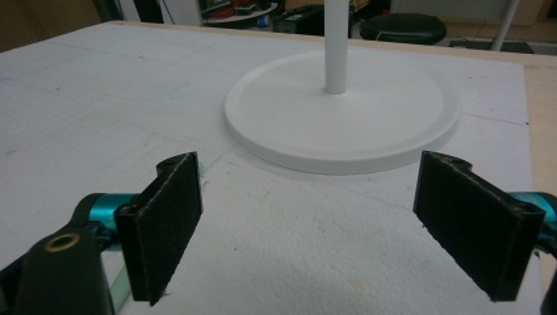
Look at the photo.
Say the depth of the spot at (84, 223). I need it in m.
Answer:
about 0.071 m
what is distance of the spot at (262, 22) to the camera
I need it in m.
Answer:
about 2.694 m
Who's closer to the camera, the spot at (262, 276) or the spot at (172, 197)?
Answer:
the spot at (172, 197)
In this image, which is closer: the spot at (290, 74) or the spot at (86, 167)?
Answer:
the spot at (86, 167)
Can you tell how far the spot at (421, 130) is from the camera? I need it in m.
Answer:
about 0.206 m
